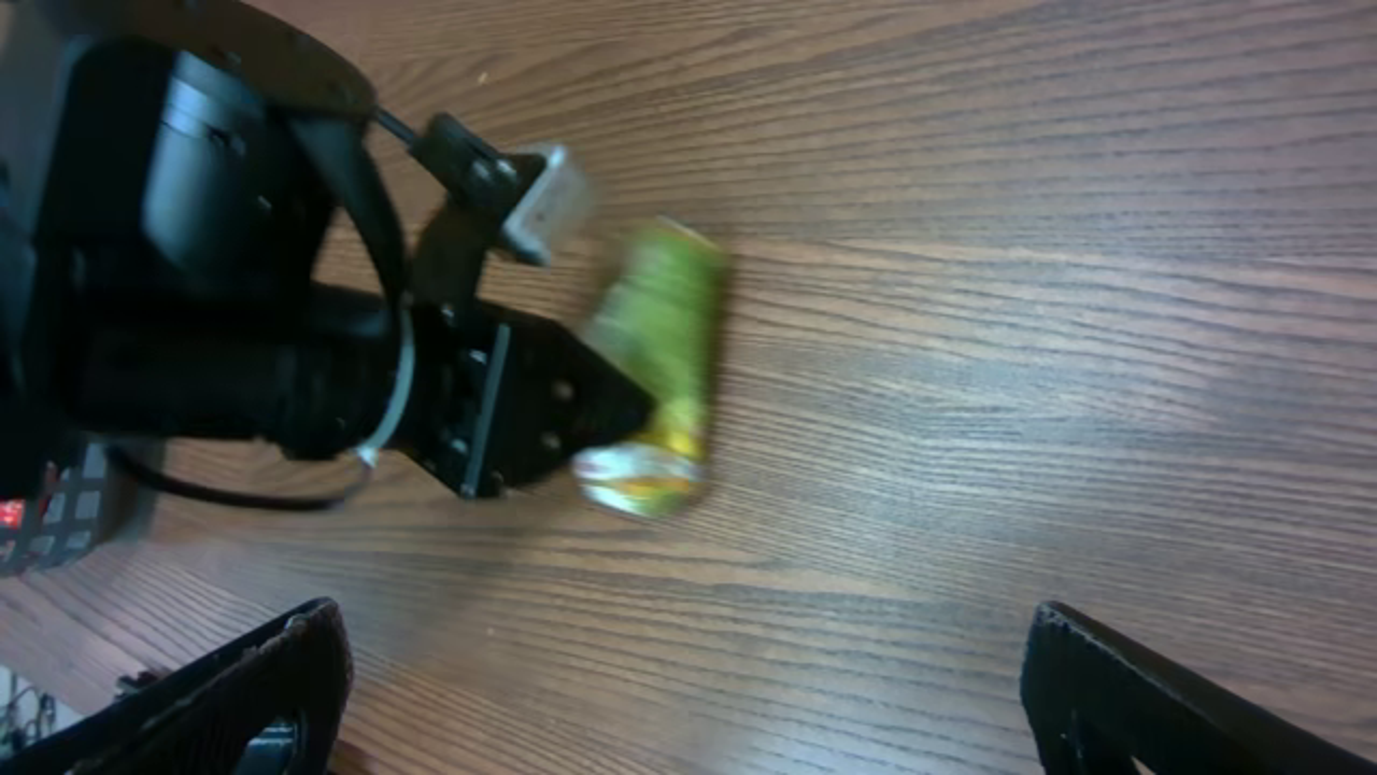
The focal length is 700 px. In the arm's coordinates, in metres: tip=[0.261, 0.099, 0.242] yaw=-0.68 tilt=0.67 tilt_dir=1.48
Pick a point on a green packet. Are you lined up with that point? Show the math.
Green packet: at (652, 332)
Spot straight below the gripper: (900, 518)
Gap right in the image ≈ -0.113 m
Gap up in the image ≈ 0.090 m
Image right, in the arm's axes = (cos(yaw), sin(yaw)) = (cos(-0.68), sin(-0.68)) = (0.778, -0.629)
Image up, in the arm's axes = (-sin(yaw), cos(yaw)) = (0.629, 0.778)
Move = gap right · image right + gap up · image up = -0.113 · (0.778, -0.629) + 0.090 · (0.629, 0.778) = (-0.031, 0.141) m
Target = tip + move = (0.261, 0.099) + (-0.031, 0.141) = (0.230, 0.240) m
Length of the move = √((-0.031)² + 0.141²) = 0.144 m
Lined up (within 0.02 m)? 0.144 ≥ 0.02, so no
